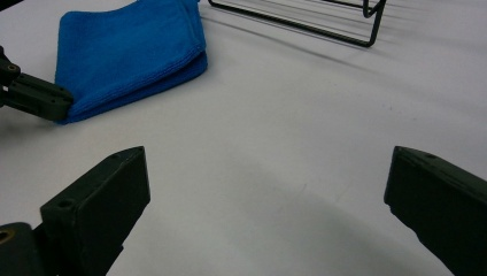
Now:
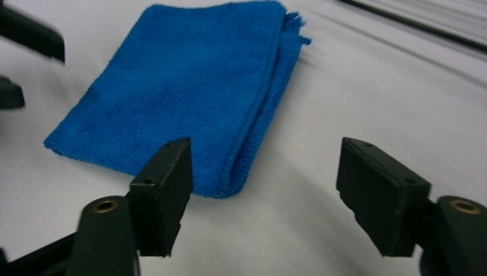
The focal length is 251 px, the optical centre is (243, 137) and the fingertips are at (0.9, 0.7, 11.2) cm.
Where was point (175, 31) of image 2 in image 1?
[104, 28]
